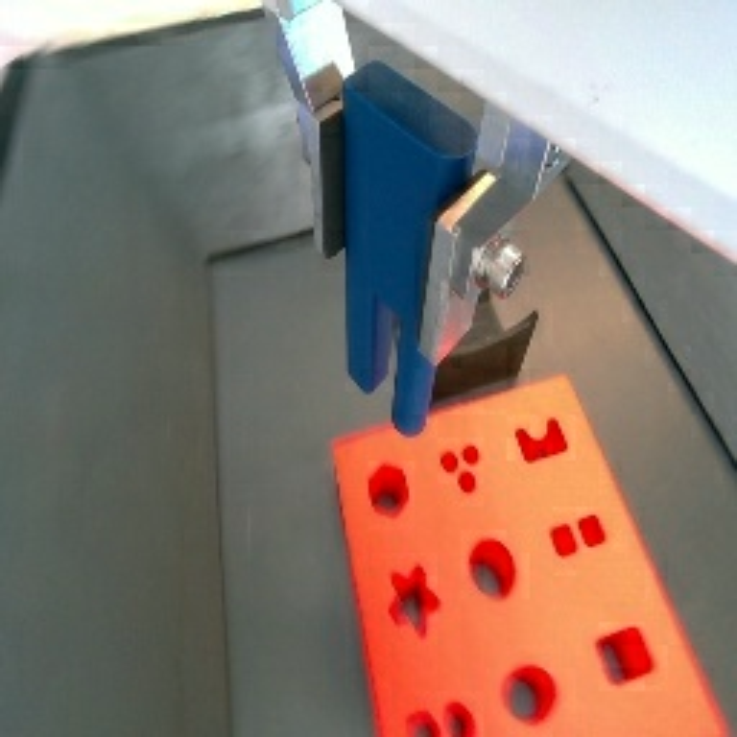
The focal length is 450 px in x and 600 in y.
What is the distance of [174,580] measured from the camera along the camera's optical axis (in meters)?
0.366

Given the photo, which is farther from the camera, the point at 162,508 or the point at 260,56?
the point at 260,56

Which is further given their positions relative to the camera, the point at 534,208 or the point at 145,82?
the point at 534,208

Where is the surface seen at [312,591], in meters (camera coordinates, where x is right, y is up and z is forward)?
(-0.042, -0.146, 0.399)

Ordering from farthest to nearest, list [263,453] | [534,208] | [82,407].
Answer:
[534,208], [263,453], [82,407]

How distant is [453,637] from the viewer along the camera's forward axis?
0.333 meters

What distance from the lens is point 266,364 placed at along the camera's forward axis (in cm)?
50.7

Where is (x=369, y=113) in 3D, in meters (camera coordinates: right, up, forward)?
(0.003, 0.052, 0.121)

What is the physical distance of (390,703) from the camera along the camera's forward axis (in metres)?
0.316

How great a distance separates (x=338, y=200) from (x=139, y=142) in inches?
19.85

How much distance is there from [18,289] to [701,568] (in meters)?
0.611

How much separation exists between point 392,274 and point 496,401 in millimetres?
303

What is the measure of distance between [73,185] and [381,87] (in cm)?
45.3

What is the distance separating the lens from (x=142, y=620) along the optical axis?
334 millimetres

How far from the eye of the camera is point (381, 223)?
0.444 feet

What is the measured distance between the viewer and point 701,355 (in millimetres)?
468

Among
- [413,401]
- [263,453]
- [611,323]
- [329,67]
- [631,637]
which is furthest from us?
[611,323]

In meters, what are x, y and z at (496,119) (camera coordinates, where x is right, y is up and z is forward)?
(0.030, 0.041, 0.098)

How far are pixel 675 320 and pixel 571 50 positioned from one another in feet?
1.729

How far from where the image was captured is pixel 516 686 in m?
0.349

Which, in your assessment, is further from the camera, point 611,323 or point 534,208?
point 534,208

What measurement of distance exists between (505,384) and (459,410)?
9.7cm

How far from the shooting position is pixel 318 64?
0.402 feet
